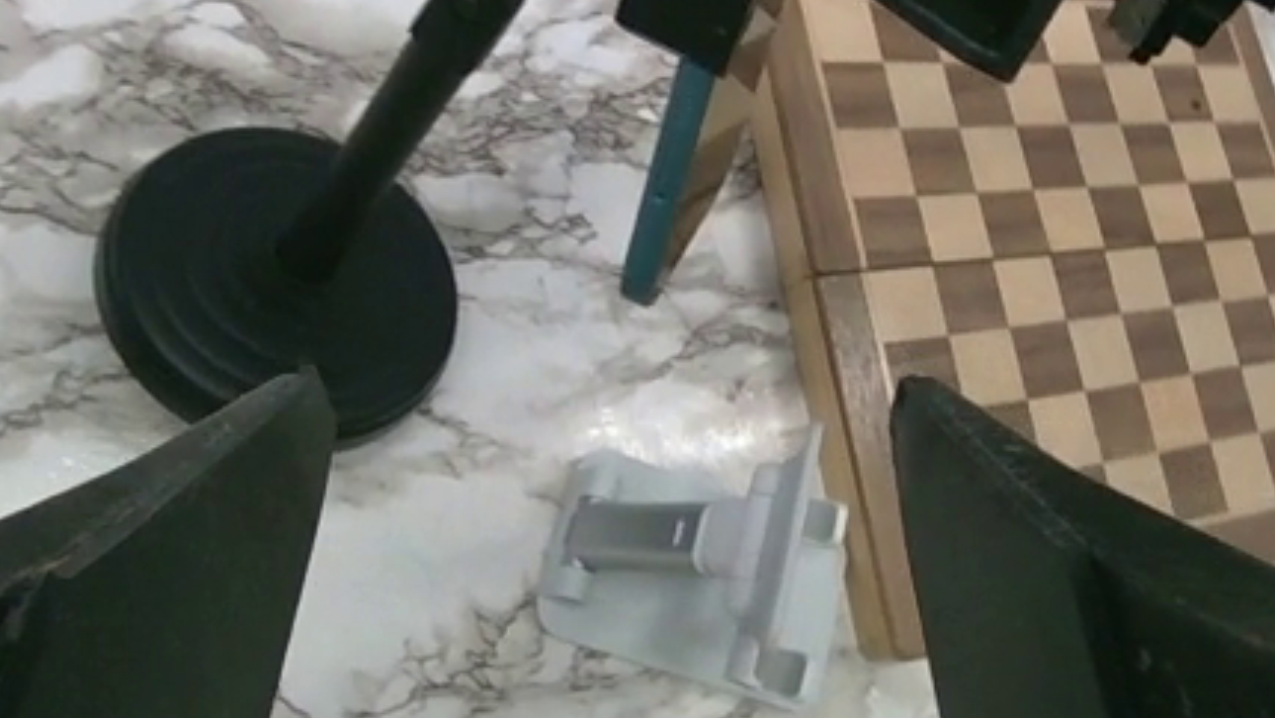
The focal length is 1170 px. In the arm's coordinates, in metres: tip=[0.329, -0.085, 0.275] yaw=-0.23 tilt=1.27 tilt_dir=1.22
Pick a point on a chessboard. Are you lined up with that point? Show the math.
Chessboard: at (1080, 244)
Where the gripper would land if lowered vertically: (339, 585)
Gap right in the picture ≈ 0.292 m
Gap up in the picture ≈ 0.148 m
Picture right, in the arm's axes = (cos(yaw), sin(yaw)) = (cos(-0.23), sin(-0.23)) = (0.974, -0.228)
Picture up, in the arm's axes = (-sin(yaw), cos(yaw)) = (0.228, 0.974)
Move = gap right × picture right + gap up × picture up = 0.292 × (0.974, -0.228) + 0.148 × (0.228, 0.974) = (0.318, 0.078) m
Goal = tip + move = (0.329, -0.085) + (0.318, 0.078) = (0.647, -0.007) m
Distance to move = √(0.318² + 0.078²) = 0.327 m
Lined up (within 0.02 m)? 0.327 ≥ 0.02, so no
